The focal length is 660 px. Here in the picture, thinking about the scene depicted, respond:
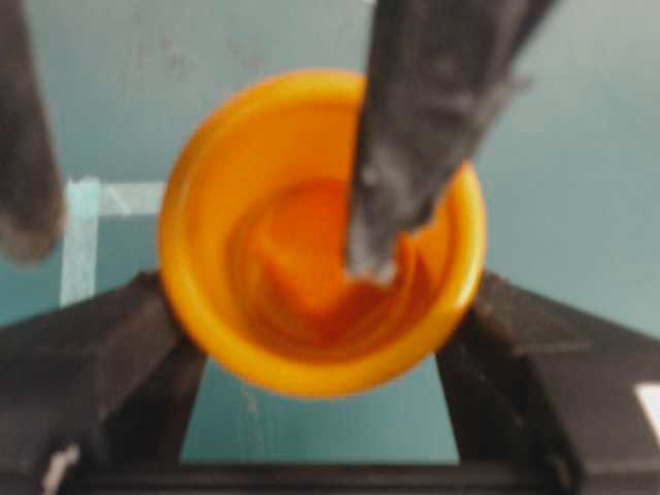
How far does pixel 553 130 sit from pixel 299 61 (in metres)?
0.100

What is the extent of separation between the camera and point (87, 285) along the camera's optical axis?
0.766ft

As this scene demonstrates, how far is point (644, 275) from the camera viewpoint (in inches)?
9.29

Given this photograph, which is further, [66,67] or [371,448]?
[66,67]

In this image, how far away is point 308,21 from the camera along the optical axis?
256 mm

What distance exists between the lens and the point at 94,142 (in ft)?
0.803

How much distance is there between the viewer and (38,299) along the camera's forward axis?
0.762ft

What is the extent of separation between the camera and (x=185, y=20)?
0.256 m

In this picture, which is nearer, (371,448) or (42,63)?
(371,448)

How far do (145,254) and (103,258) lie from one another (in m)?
0.015

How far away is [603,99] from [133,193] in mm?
181

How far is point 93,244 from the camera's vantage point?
0.237 meters

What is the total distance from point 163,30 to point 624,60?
0.589ft

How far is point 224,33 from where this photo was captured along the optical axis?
254 millimetres

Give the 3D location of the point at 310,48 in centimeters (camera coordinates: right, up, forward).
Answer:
(-0.3, 7.5, 25.3)

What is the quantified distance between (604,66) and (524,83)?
3.3 centimetres

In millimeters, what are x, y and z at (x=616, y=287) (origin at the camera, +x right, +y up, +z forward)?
(107, -16, 235)

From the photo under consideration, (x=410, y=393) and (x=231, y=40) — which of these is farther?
(x=231, y=40)

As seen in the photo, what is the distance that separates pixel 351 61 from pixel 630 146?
111mm

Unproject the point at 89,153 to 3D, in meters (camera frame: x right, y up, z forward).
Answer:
(-0.085, 0.034, 0.244)

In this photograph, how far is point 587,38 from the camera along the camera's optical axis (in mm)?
256
